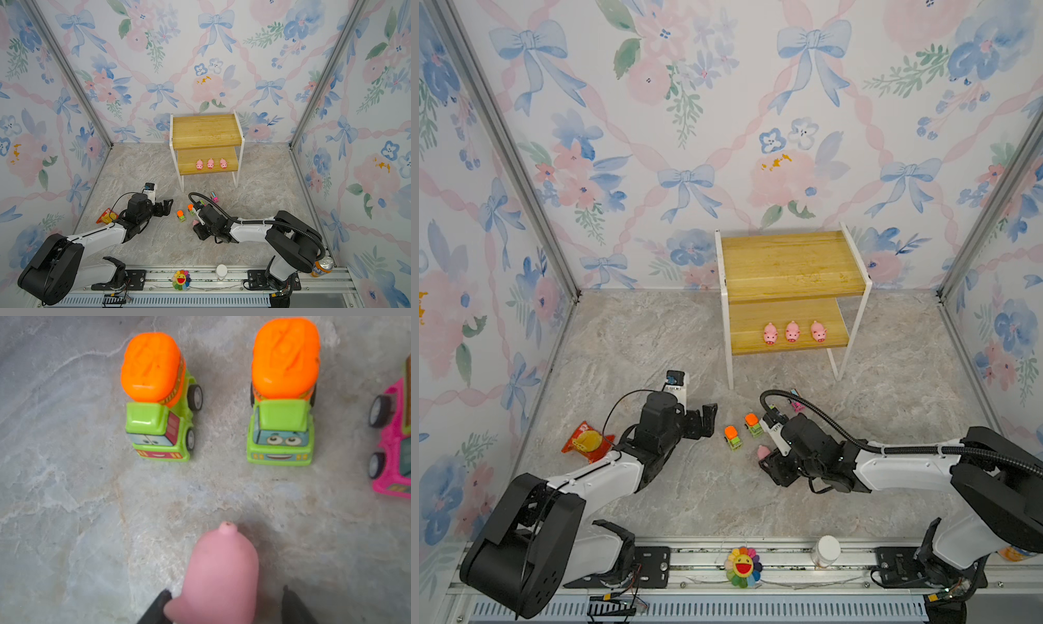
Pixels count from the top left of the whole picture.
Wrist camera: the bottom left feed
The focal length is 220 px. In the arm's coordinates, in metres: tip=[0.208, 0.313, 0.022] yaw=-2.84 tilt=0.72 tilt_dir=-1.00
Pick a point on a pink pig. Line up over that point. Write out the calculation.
Pink pig: at (223, 564)
Going straight down, the gripper lands at: (224, 602)
Gap right in the picture ≈ 0.003 m
Gap up in the picture ≈ 0.017 m
Picture right, in the arm's axes = (cos(yaw), sin(yaw)) = (cos(-2.84), sin(-2.84)) = (-0.955, -0.297)
Picture up, in the arm's axes = (-sin(yaw), cos(yaw)) = (0.297, -0.955)
Move = gap right × picture right + gap up × picture up = 0.003 × (-0.955, -0.297) + 0.017 × (0.297, -0.955) = (0.002, -0.017) m
Target = tip + move = (0.208, 0.313) + (0.002, -0.017) = (0.210, 0.296) m
Distance to move = √(0.002² + (-0.017)²) = 0.017 m
Lined up before moving (within 0.02 m)? 0.017 < 0.02, so yes
